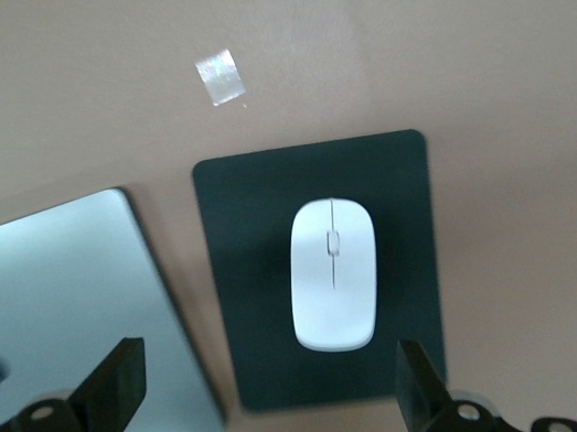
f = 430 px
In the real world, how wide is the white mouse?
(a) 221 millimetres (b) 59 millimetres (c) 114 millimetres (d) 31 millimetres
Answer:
(b)
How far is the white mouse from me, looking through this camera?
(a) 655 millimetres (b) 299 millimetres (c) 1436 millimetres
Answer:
(b)
